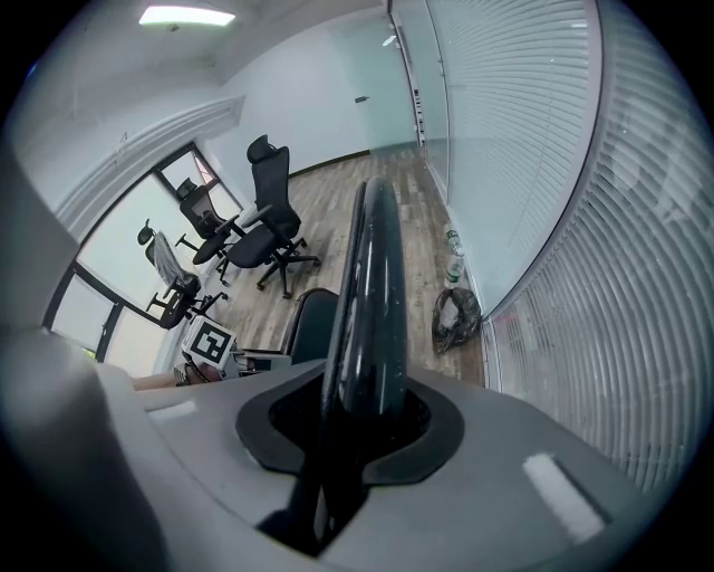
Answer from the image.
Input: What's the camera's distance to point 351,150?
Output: 2.60 m
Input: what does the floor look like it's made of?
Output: it looks like wood or wood-effect planks.
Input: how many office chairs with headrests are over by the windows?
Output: there are three of them.
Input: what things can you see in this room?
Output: office chairs, plastic bottles, a bag, blinds, a ceiling light
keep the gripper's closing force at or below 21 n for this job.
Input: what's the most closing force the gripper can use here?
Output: it can use up to 21 n.
